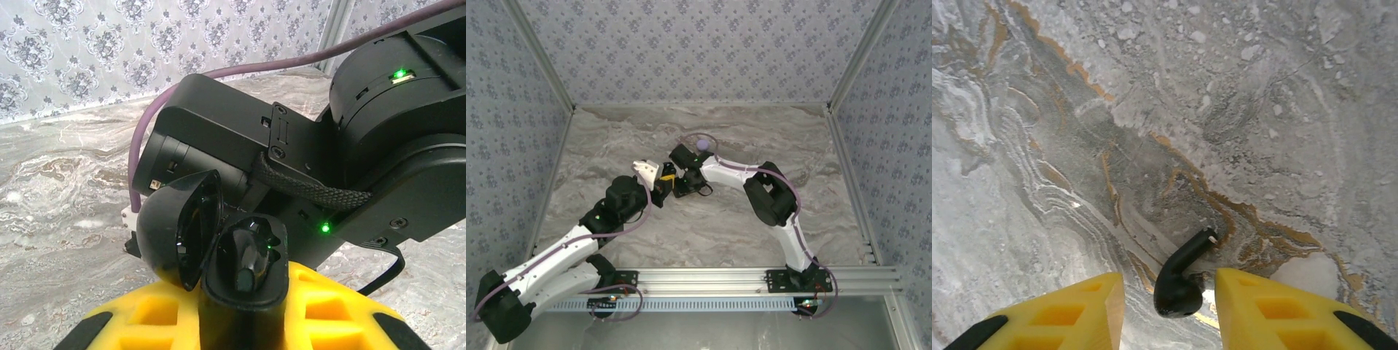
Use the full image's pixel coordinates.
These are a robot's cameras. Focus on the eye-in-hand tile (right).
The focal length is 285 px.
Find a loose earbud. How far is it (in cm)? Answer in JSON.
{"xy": [1176, 291], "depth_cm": 9.1}
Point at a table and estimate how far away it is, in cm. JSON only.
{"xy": [1078, 109], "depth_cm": 9.8}
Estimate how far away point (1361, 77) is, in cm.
7.6
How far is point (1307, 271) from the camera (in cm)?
8.8
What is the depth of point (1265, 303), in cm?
7.1
